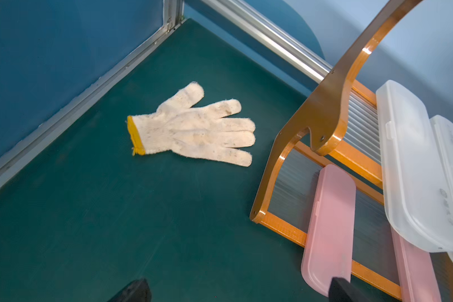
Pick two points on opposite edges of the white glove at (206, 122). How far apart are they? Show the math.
Physical size ~ 19.6 cm
Edges: (137, 115), (254, 127)
Size in pixels = sqrt((254 - 137)**2 + (127 - 115)**2) = 118 px
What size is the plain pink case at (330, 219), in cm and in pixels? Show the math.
Physical size ~ 20.6 cm
Edges: (323, 295), (335, 166)
Size in pixels = sqrt((335 - 323)**2 + (295 - 166)**2) = 130 px
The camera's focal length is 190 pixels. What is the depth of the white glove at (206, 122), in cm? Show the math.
Depth = focal length * physical size / size in pixels = 190 * 19.6 / 118 = 31.6 cm
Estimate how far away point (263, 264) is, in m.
0.273
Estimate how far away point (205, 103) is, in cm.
34.5
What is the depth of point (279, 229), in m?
0.279
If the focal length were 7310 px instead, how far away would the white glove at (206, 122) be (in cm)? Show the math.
Depth = focal length * physical size / size in pixels = 7310 * 19.6 / 118 = 1214.2 cm
